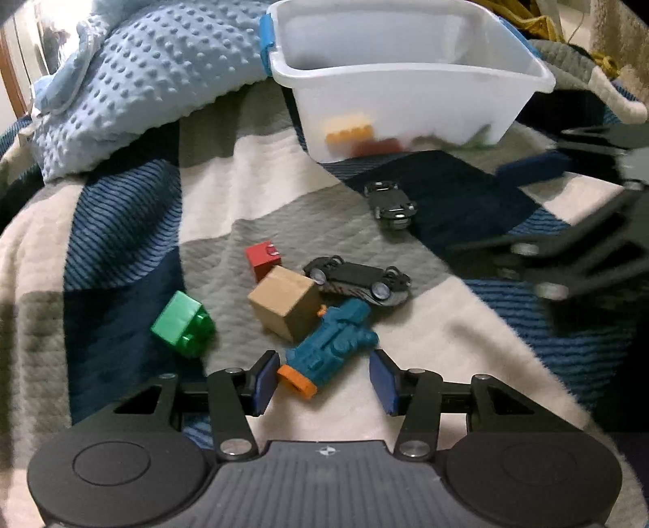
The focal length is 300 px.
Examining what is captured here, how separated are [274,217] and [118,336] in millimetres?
164

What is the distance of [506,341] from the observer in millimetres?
151

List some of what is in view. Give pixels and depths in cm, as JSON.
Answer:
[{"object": "overturned black car", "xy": [357, 280], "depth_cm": 17.3}, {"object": "teal toy blaster", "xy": [332, 340], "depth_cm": 15.2}, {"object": "light blue dotted blanket", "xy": [141, 81], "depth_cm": 21.5}, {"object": "wooden cube", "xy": [284, 303], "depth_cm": 16.3}, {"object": "red brick", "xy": [263, 260], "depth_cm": 19.9}, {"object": "green brick", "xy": [182, 325], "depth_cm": 15.8}]

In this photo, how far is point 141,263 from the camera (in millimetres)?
243

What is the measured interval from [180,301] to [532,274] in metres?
0.18

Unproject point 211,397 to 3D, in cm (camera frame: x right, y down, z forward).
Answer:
(-3.4, 3.3, 8.3)

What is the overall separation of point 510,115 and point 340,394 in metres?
0.32

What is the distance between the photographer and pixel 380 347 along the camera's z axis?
16.5 cm

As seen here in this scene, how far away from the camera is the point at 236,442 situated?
62 millimetres

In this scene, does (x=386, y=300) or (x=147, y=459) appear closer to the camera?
(x=147, y=459)

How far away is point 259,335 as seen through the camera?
7.10 inches

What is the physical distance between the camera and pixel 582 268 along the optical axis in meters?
0.07

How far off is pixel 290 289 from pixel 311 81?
15.1cm

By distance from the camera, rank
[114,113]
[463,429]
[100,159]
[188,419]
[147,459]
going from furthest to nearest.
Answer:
[100,159] > [114,113] > [188,419] > [463,429] > [147,459]

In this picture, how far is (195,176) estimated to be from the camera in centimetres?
30.2

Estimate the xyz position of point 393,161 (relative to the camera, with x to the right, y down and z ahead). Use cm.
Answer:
(7.3, -13.1, 29.1)

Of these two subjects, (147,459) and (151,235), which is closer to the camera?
(147,459)

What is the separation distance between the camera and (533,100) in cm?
28.9
